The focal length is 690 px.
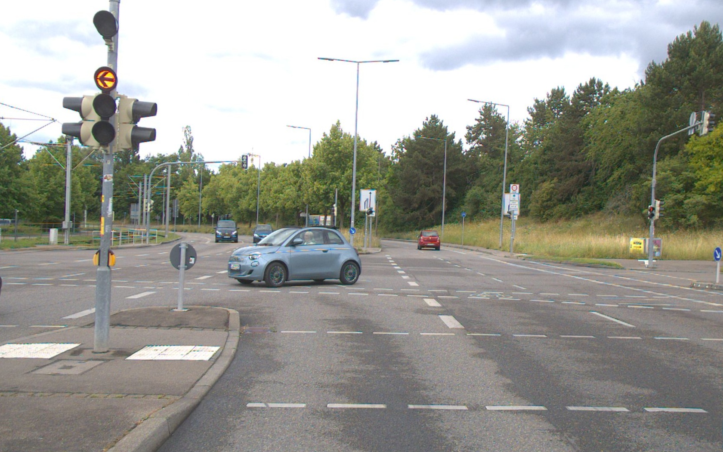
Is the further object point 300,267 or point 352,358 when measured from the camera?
point 300,267

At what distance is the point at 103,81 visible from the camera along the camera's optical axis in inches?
303

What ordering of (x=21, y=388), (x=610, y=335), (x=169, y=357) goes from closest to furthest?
(x=21, y=388) < (x=169, y=357) < (x=610, y=335)

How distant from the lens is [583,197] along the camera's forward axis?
66494 millimetres

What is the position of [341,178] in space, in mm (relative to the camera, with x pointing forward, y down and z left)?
(61751, -4043, 1771)

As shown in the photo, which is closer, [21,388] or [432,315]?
[21,388]

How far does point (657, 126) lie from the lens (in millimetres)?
53358

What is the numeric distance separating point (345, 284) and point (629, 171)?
54126 mm

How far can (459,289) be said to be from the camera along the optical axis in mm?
17913

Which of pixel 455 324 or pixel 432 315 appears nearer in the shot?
pixel 455 324

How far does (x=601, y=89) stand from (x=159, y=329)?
66423 millimetres

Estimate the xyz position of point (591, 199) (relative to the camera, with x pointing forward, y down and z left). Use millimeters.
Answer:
(68189, -2471, -22854)

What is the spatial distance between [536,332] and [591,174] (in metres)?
62.2

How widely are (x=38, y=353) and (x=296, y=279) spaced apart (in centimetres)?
1019

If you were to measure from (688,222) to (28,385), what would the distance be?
4881cm

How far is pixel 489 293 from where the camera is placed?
54.6 feet

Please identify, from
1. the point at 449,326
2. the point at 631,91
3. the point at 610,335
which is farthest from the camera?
the point at 631,91

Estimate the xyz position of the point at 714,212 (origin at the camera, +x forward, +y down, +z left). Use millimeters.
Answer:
(48374, -895, -25016)

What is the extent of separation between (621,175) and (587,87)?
13570 mm

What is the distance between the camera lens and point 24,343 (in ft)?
29.1

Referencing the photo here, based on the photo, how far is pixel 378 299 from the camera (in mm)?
14795

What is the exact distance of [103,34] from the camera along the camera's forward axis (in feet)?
25.3

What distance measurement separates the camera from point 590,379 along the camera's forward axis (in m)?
7.13
